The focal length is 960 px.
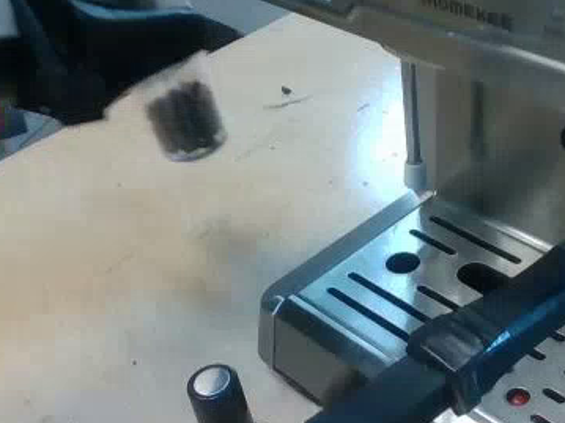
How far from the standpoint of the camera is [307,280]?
0.521 m

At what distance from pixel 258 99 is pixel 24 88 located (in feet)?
1.156

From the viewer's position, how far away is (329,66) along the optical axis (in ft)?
2.729

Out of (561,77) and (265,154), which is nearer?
(561,77)

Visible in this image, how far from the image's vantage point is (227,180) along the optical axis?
2.359 feet

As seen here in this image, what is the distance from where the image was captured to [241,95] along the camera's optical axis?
0.820 metres

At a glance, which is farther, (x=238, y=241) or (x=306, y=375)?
(x=238, y=241)

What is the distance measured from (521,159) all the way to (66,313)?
30.9cm

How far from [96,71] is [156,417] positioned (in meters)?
0.198

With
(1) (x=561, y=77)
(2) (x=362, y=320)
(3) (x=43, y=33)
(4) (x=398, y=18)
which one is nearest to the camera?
(1) (x=561, y=77)

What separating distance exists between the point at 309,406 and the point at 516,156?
175mm

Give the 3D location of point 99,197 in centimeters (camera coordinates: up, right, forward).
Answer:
(1.0, -13.4, 73.2)

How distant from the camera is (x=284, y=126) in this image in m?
0.767

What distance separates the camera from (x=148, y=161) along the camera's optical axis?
2.498 feet

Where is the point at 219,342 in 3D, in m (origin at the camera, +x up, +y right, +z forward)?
(-0.079, -0.038, 0.579)

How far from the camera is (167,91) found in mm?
534

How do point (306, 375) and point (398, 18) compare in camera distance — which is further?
point (306, 375)

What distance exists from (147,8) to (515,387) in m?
0.260

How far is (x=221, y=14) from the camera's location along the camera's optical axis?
2347 millimetres

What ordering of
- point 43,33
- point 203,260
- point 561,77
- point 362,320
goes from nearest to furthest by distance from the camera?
point 561,77 < point 43,33 < point 362,320 < point 203,260

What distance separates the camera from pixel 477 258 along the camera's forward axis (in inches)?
20.06

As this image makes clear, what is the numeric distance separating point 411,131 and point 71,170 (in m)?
0.342

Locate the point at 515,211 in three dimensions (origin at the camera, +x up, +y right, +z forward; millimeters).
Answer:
(0, 125, 511)
